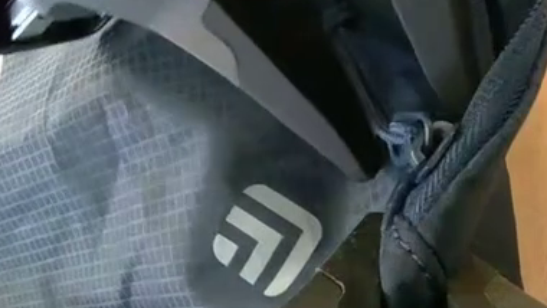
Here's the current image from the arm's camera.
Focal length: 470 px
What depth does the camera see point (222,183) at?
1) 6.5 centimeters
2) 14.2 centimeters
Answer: 2
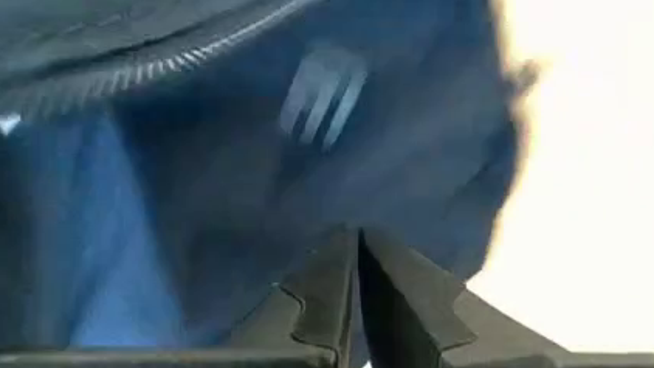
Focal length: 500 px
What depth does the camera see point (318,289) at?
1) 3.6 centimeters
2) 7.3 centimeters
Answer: 2
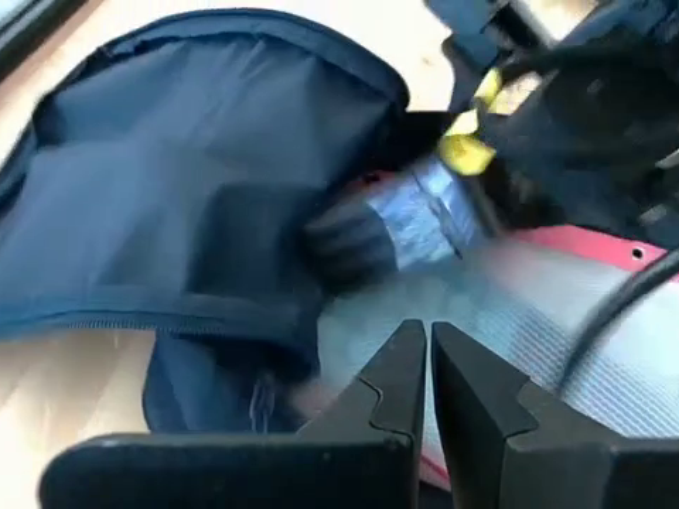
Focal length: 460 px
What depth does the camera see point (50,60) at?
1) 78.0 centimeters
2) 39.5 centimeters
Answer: 2
